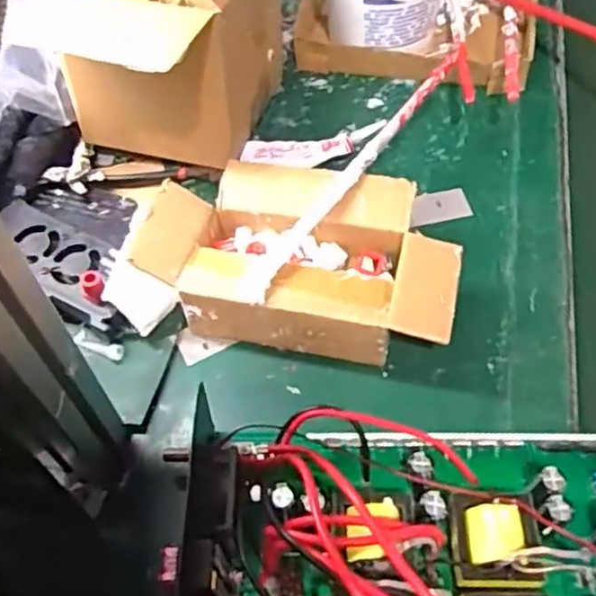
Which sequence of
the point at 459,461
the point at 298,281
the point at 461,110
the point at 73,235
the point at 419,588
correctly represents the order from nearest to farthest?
the point at 419,588 → the point at 459,461 → the point at 298,281 → the point at 73,235 → the point at 461,110

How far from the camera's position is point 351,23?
60.7cm

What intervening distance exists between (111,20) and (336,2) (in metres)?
0.236

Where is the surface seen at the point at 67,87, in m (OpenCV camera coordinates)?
(-0.196, -0.180, 0.559)

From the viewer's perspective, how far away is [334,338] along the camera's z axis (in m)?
0.452

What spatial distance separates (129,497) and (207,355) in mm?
109

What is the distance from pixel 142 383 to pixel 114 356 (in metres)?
0.028

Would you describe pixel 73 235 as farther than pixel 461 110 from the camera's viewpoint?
No

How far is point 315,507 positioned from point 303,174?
238 millimetres

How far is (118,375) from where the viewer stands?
0.475 meters

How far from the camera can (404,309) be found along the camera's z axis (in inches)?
17.16

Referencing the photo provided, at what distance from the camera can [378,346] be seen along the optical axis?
0.448 metres

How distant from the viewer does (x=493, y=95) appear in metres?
0.615

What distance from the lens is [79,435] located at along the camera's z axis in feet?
1.354

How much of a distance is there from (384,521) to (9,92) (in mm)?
417

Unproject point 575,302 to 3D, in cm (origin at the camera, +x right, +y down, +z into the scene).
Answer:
(20.7, 0.3, 49.7)

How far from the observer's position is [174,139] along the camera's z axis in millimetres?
544

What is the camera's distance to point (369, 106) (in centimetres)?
62.3

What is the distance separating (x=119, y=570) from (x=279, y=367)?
0.162 meters

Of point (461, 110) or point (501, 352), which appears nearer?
point (501, 352)

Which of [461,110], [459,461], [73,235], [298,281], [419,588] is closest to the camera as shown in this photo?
[419,588]

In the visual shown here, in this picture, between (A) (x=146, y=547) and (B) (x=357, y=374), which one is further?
(B) (x=357, y=374)

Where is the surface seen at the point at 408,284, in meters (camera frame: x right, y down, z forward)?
(0.074, -0.009, 0.448)
